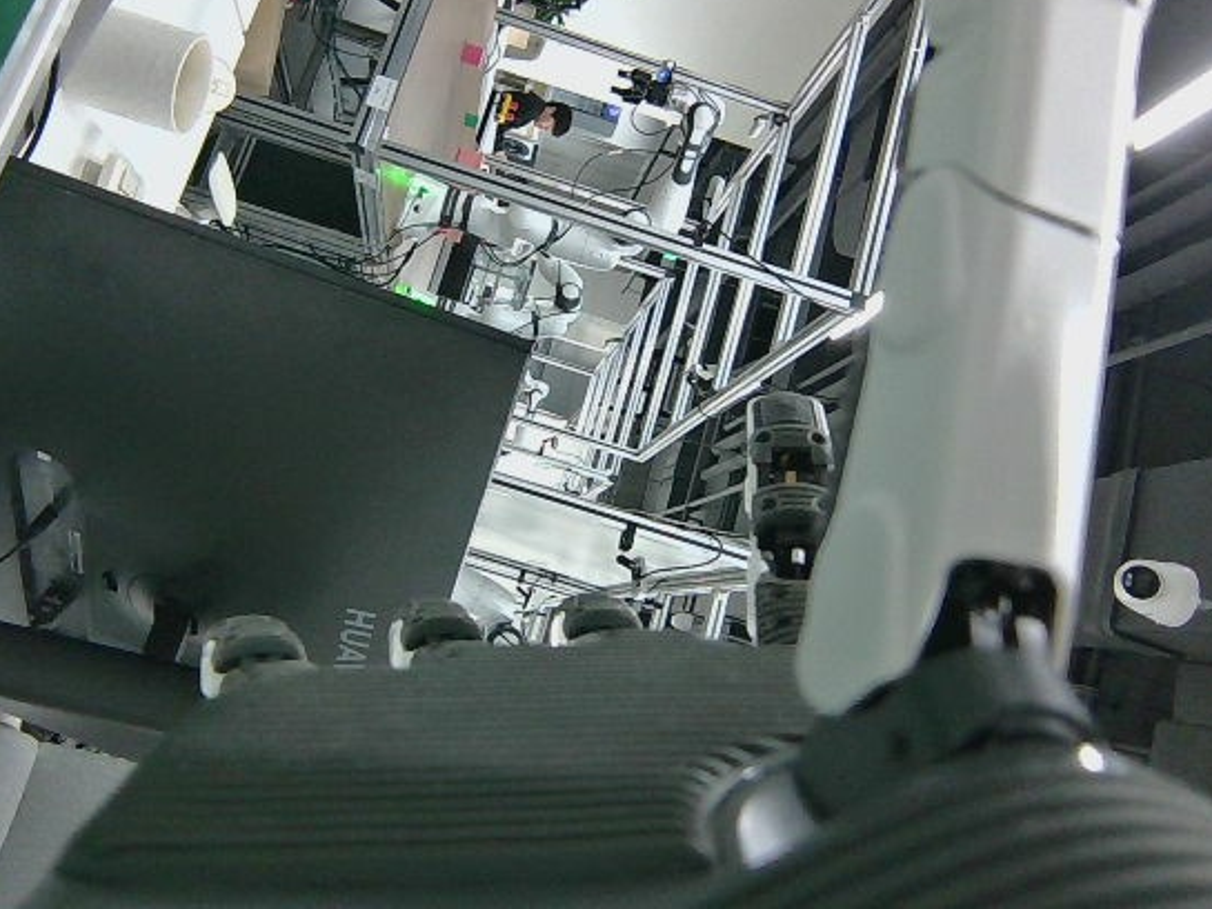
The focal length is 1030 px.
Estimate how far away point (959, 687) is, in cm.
7.3
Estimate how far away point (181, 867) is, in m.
0.076
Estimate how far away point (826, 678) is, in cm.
8.3
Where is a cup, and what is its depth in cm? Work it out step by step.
Location: (145, 70)
Edges: (136, 121), (166, 25)
Size in the image = sqrt((166 - 136)**2 + (121 - 25)**2) = 101 px
Physical size ~ 7.9 cm
Distance = focal length * physical size / size in the image = 1030 * 7.9 / 101 = 80.6 cm
